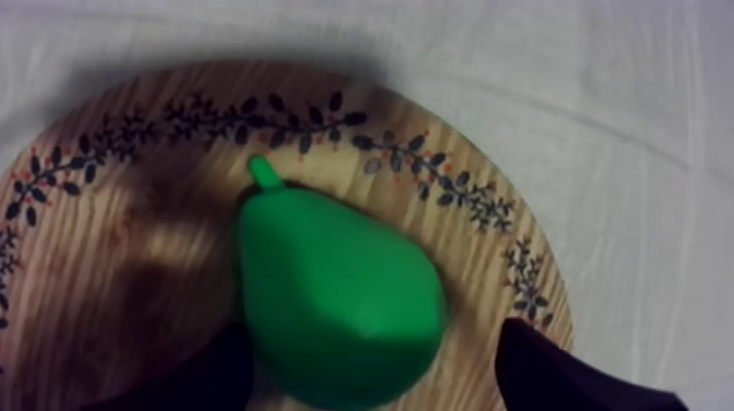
Could you estimate how far the spot at (677, 49) is from the camera? (in centimeters)
It's 24.1 cm away.

The spot at (554, 144) — depth? (in centimeters)
Looks like 20.6 cm.

How far does the camera sit from the spot at (705, 68)? (in centimeters)
It's about 25.3 cm away.

Which is further into the scene, the spot at (678, 367) or the spot at (591, 183)?
The spot at (678, 367) is more distant.

For the log: distance between the spot at (667, 121) and the spot at (677, 49)? (in centimeters)
The distance is about 6.5 cm.

